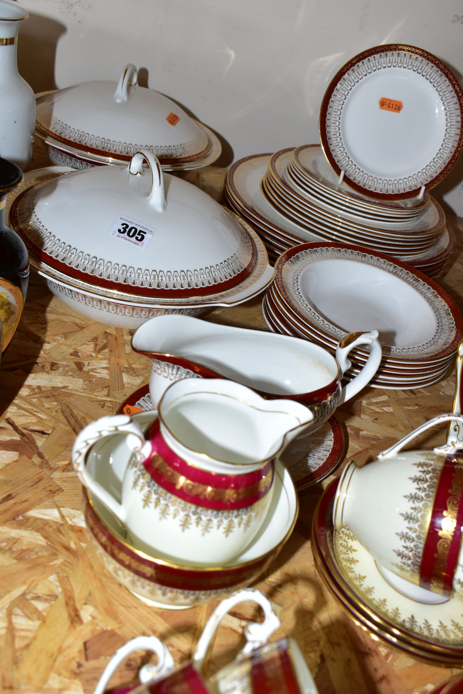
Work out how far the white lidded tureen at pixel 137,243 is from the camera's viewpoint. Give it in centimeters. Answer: 66 centimeters.
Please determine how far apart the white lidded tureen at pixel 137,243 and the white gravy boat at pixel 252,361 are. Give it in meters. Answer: 0.14 meters.
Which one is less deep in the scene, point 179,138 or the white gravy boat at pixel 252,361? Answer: The white gravy boat at pixel 252,361.
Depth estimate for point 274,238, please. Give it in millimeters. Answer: 878 millimeters.
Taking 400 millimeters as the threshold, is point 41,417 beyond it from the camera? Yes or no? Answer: Yes.
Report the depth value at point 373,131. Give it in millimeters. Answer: 948 millimeters.
